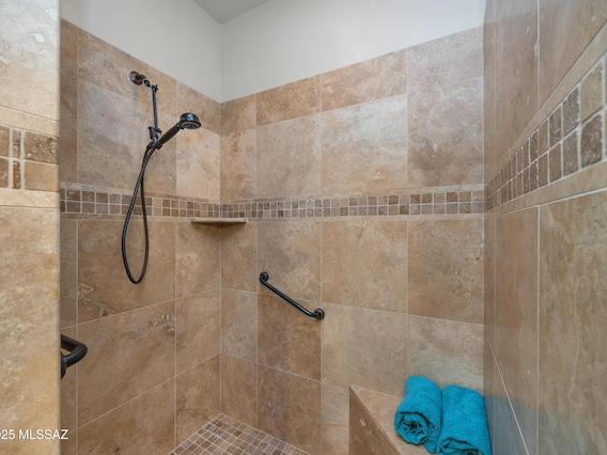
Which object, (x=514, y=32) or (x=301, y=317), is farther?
(x=301, y=317)

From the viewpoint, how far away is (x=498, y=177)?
0.66 meters

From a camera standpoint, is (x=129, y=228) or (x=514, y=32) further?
(x=129, y=228)

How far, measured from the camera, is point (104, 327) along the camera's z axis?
3.75ft

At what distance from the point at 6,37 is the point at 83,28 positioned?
94 cm

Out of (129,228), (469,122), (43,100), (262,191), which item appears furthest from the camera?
(262,191)

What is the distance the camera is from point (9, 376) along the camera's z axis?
418 millimetres

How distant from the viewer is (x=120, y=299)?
47.3 inches

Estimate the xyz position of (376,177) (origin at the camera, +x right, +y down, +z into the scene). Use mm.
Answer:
(353, -237, 1156)

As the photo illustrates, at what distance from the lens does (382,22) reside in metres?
1.13

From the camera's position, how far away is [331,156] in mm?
1268

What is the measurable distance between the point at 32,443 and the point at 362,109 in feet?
4.60

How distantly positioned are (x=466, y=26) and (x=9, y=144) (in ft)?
4.71

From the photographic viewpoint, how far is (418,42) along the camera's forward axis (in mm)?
1056

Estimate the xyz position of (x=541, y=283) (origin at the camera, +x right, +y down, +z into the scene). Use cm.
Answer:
(35, 8, 35)

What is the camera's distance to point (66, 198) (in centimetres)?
103

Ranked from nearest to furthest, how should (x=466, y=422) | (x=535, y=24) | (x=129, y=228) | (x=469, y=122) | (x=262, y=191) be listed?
(x=535, y=24) < (x=466, y=422) < (x=469, y=122) < (x=129, y=228) < (x=262, y=191)

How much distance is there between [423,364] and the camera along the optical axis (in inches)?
40.8

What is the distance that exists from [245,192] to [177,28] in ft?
3.19

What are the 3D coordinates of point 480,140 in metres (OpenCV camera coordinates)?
(0.71, -0.35, 0.94)

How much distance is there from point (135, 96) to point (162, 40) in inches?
15.4

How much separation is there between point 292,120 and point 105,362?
1462mm
